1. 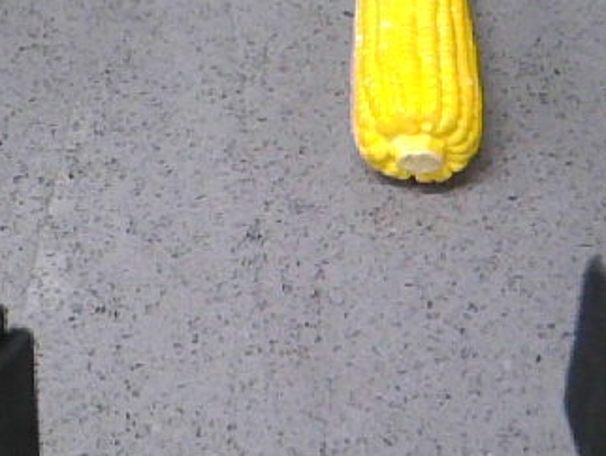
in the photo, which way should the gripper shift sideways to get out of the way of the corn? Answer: left
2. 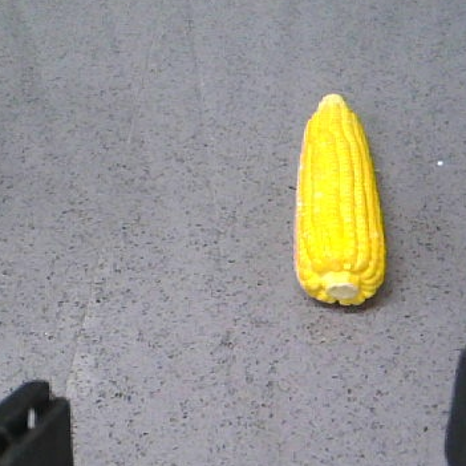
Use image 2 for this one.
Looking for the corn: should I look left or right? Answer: right
